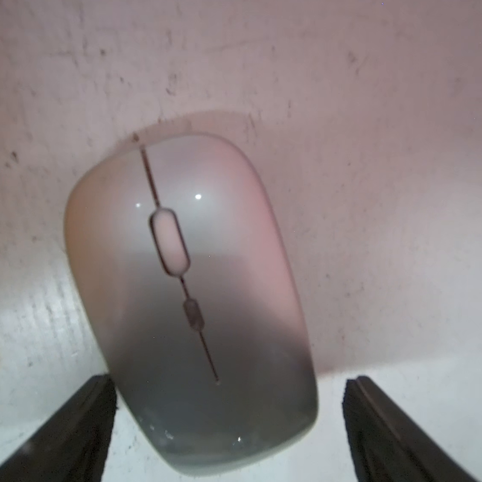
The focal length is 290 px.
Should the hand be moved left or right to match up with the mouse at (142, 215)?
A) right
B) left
B
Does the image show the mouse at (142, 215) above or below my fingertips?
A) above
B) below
A
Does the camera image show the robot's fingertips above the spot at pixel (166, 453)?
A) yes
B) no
A
